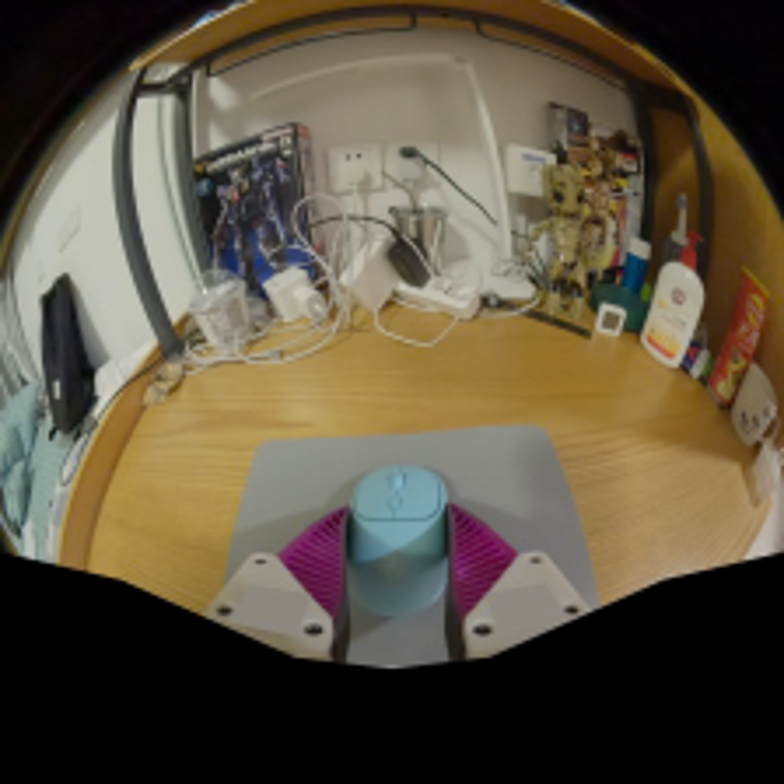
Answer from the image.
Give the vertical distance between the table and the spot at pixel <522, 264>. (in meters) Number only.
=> 0.045
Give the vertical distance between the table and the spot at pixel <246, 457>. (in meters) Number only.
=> 0.000
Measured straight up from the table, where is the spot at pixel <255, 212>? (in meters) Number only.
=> 0.170
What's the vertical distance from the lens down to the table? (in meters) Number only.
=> 0.211
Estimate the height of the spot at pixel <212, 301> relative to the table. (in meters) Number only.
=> 0.079
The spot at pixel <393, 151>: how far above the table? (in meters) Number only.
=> 0.234
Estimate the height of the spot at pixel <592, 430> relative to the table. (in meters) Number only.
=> 0.000
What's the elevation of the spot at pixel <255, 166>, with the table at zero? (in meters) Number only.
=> 0.248
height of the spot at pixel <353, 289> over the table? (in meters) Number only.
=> 0.052
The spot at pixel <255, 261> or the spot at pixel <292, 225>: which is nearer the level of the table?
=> spot at pixel <255, 261>
